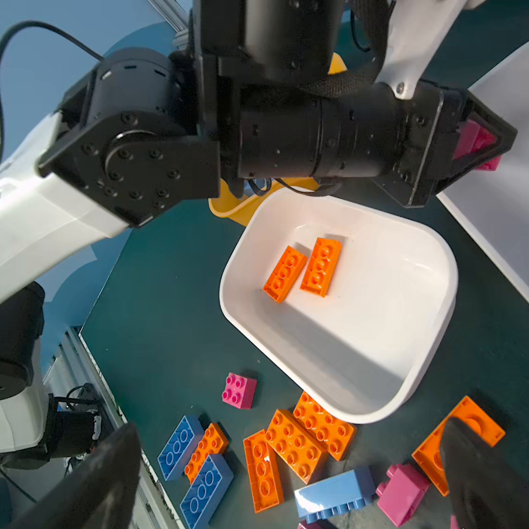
Relative to the pink lego located at (401, 493), the small pink brick located at (239, 386) is on the left in the image.
To avoid the blue rectangular brick located at (174, 458), the gripper should sidestep right.
Along the camera's depth axis, the pink lego located at (401, 493) relative to the blue rectangular brick located at (174, 458) is closer.
In image terms, the vertical direction the pink lego located at (401, 493) must move to reach the small pink brick located at (239, 386) is up.
the small pink brick located at (239, 386) is the destination; in depth from the camera, the pink lego located at (401, 493) goes farther
best vertical move in the frame to get away from the blue rectangular brick located at (174, 458): up
